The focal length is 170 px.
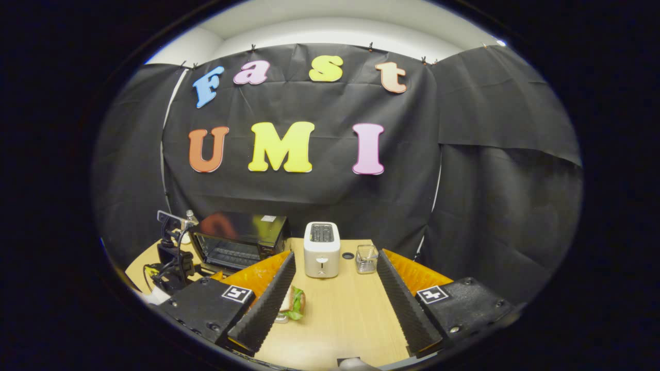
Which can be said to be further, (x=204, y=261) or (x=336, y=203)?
(x=336, y=203)

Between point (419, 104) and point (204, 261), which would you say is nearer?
point (204, 261)

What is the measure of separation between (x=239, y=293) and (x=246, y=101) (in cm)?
103.2

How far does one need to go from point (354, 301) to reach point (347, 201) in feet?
1.863

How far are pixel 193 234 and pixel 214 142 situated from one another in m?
0.651

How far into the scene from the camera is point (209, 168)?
0.794 meters

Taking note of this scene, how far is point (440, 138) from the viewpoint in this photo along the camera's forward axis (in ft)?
2.670

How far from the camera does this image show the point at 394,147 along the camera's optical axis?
831 millimetres

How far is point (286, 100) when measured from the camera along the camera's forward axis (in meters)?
0.762

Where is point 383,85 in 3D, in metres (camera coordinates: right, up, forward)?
(0.305, 0.701, 0.770)

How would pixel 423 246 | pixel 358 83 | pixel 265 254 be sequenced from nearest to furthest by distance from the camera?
pixel 265 254 < pixel 358 83 < pixel 423 246

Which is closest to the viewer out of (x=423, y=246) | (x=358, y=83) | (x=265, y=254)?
(x=265, y=254)

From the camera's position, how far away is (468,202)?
0.612 m

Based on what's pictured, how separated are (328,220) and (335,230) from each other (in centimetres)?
29.2

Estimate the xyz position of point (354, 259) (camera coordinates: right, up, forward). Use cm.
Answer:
(9.2, -32.7, 62.0)

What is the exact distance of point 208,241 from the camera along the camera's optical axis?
47.3cm

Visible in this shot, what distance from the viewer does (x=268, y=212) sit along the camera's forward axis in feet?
2.826

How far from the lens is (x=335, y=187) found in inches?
33.50

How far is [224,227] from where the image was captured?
0.478 meters

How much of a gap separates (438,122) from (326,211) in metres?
0.926

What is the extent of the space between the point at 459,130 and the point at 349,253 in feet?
3.006

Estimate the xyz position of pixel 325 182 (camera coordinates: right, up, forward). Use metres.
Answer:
(-0.033, 0.042, 0.848)

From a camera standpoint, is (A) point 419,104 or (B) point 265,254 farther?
(A) point 419,104
